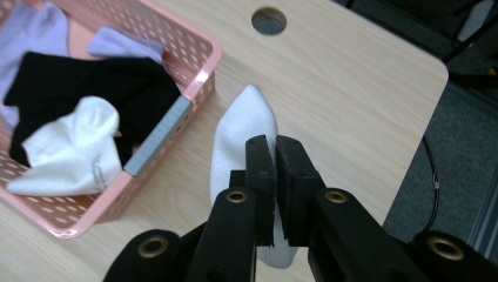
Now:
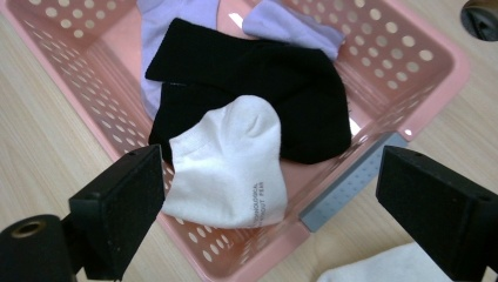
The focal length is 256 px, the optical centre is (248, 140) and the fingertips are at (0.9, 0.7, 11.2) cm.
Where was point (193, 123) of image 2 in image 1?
[43, 127]
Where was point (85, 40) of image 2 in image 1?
out of view
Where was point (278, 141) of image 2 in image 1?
[117, 125]
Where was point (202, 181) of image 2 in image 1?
[53, 167]
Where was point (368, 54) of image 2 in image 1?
[183, 54]
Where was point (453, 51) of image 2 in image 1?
[210, 39]
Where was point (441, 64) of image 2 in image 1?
[209, 49]
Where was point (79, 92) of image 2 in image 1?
out of view
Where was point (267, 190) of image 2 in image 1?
[103, 158]
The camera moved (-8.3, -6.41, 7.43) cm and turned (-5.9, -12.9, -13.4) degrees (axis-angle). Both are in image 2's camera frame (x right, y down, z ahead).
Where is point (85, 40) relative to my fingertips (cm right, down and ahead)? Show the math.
Match in image 1: out of view, so can't triangulate
Depth: about 27.1 cm
Right of the camera: about -17.5 cm
Down from the camera: about -10.7 cm
From the fingertips = (right, down, depth) - fingertips = (-17.5, -10.7, 27.1) - (0.9, 0.7, 11.2) = (-18.4, -11.4, 15.9) cm
Would closing now pinch that exact spot? no
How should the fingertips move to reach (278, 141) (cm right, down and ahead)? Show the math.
Match in image 1: (117, 125)
Lens distortion: small
With the camera's turn undone = (117, 125) rotated by (5.9, 12.9, 13.4) degrees = (191, 79)
Shift in x = 191 - 278 = -87 px
Pixels from centre = 191 - 248 = -57 px
Depth = (focal length * move right - pixels from centre * move ahead) / shift = (256 * (-8.3) - (-57) * 7.43) / (-87) = (-2124.8 - (-423.51)) / (-87) = -1701.29 / (-87) = 19.6 cm
Right of the camera = (x - centre x) * depth / focal length = (278 - 248) * 19.6 / 256 = 2.3 cm
Down from the camera = (y - centre y) * depth / focal length = (141 - 140) * 19.6 / 256 = 0.1 cm
From the fingertips = (right, down, depth) - fingertips = (2.3, 0.1, 19.6) - (0.9, 0.7, 11.2) = (1.4, -0.6, 8.4) cm
Would closing now pinch that exact spot? no
